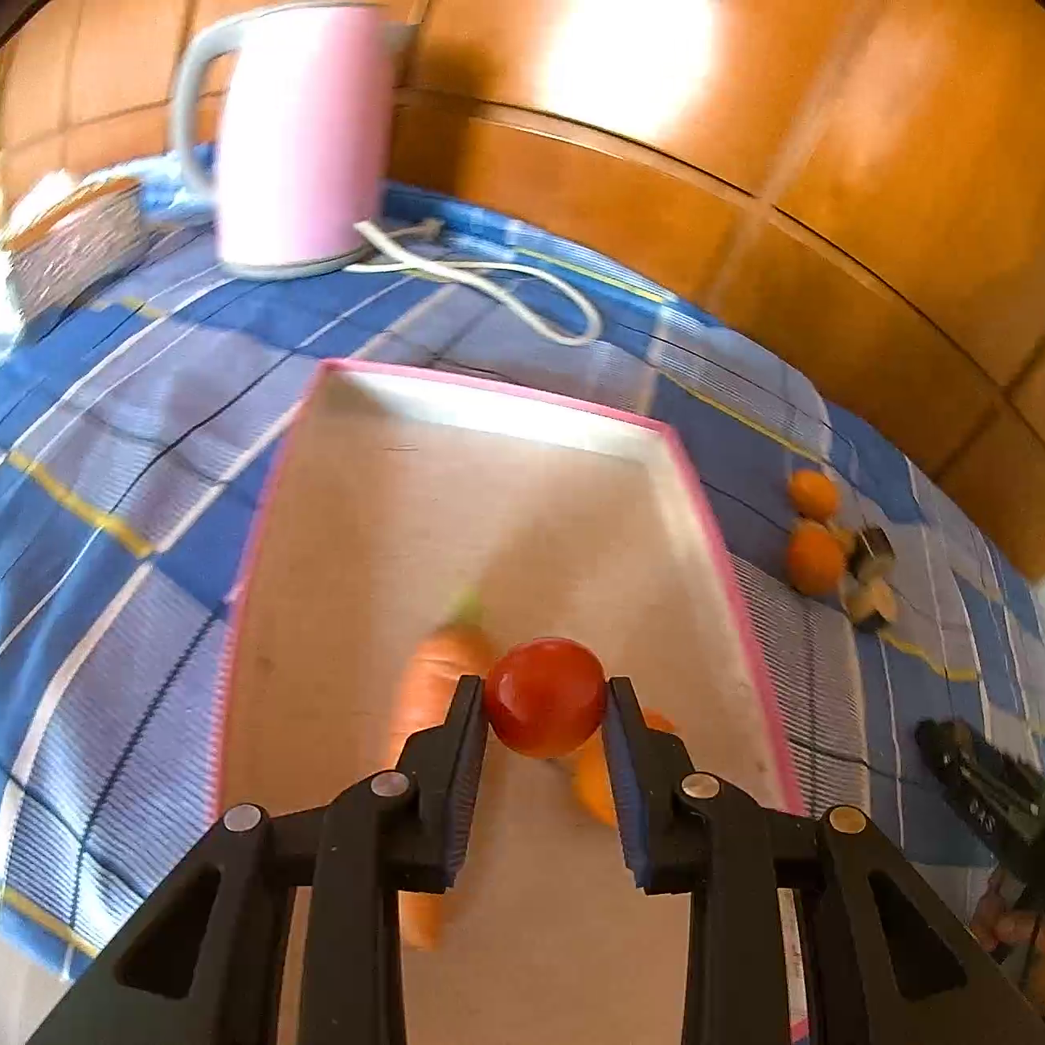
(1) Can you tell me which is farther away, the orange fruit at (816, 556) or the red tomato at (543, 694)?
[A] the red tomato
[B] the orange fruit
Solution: B
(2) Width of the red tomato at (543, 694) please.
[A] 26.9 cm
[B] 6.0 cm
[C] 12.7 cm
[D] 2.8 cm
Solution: D
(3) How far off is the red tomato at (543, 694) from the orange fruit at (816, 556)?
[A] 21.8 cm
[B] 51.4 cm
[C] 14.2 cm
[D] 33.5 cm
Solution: A
